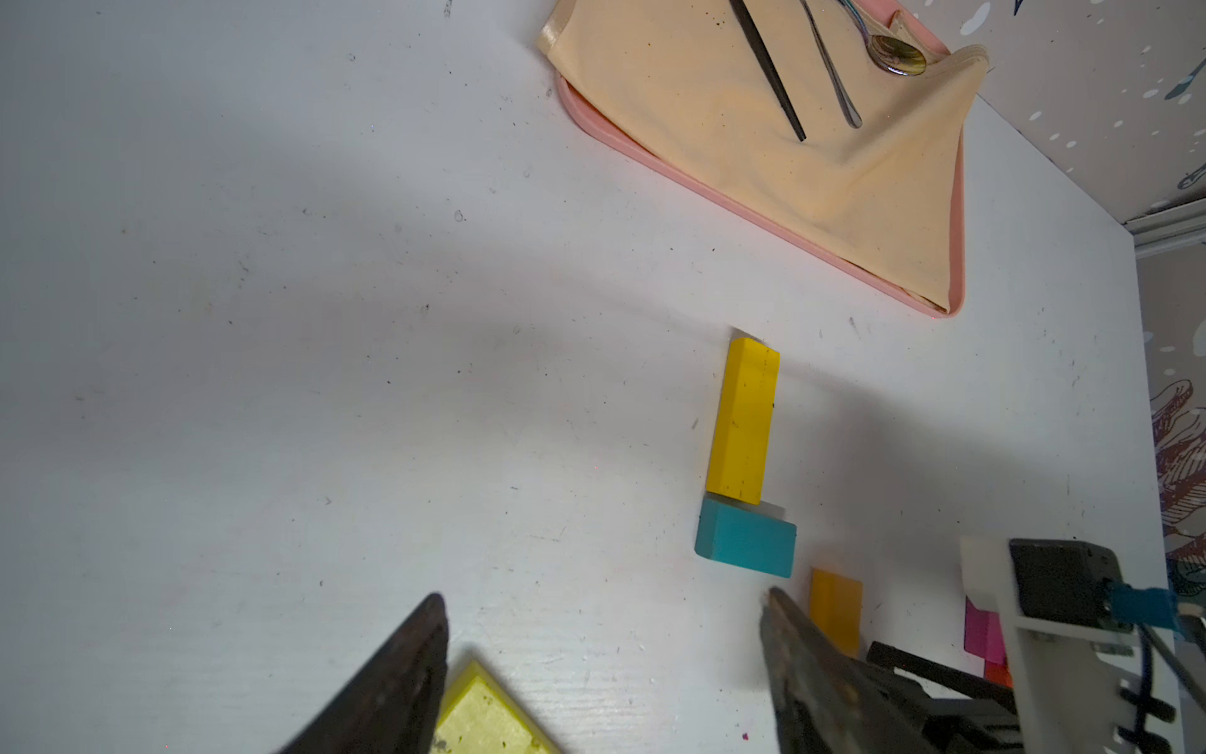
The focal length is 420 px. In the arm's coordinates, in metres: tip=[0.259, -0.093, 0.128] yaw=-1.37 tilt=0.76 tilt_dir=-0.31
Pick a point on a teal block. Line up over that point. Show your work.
Teal block: at (743, 539)
Going straight down, the gripper lands at: (495, 526)
Gap right in the picture ≈ 0.134 m
Gap up in the picture ≈ -0.013 m
Picture right, in the arm's axes = (cos(yaw), sin(yaw)) = (cos(-1.37), sin(-1.37)) = (0.199, -0.980)
Picture up, in the arm's axes = (-sin(yaw), cos(yaw)) = (0.980, 0.199)
Move = gap right × picture right + gap up × picture up = 0.134 × (0.199, -0.980) + (-0.013) × (0.980, 0.199) = (0.014, -0.134) m
New position = tip + move = (0.259, -0.093) + (0.014, -0.134) = (0.273, -0.227) m
Length of the move = √(0.014² + (-0.134)²) = 0.135 m
Lined up already (within 0.02 m)? 0.135 ≥ 0.02, so no
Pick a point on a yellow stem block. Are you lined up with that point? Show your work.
Yellow stem block: at (743, 421)
Going straight down, the gripper lands at: (495, 526)
Gap right in the picture ≈ 0.139 m
Gap up in the picture ≈ 0.048 m
Picture right, in the arm's axes = (cos(yaw), sin(yaw)) = (cos(-1.37), sin(-1.37)) = (0.199, -0.980)
Picture up, in the arm's axes = (-sin(yaw), cos(yaw)) = (0.980, 0.199)
Move = gap right × picture right + gap up × picture up = 0.139 × (0.199, -0.980) + 0.048 × (0.980, 0.199) = (0.075, -0.127) m
New position = tip + move = (0.259, -0.093) + (0.075, -0.127) = (0.334, -0.220) m
Length of the move = √(0.075² + (-0.127)²) = 0.147 m
Lined up (within 0.02 m)? 0.147 ≥ 0.02, so no
